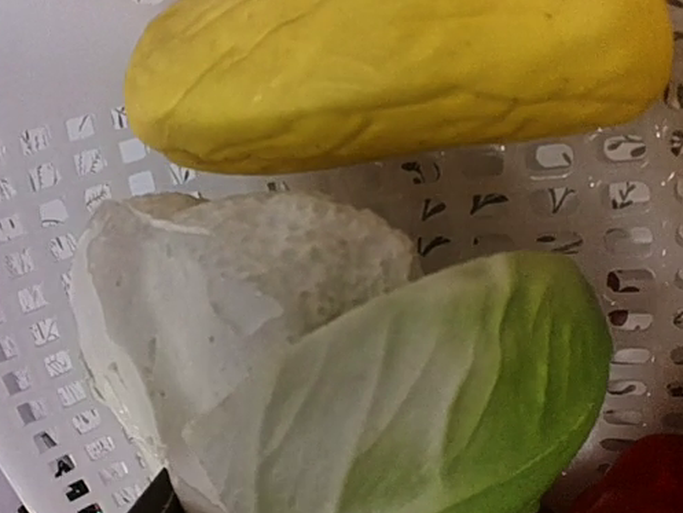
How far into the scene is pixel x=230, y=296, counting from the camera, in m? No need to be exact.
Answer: 0.06 metres
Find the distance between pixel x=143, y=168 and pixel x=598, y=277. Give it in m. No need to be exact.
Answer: 0.13 metres
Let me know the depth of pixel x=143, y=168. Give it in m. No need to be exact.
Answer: 0.13 metres
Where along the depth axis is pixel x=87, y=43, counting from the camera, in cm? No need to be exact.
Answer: 11 centimetres
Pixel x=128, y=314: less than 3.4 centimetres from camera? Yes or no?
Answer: no
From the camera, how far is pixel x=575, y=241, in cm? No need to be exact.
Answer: 10 centimetres
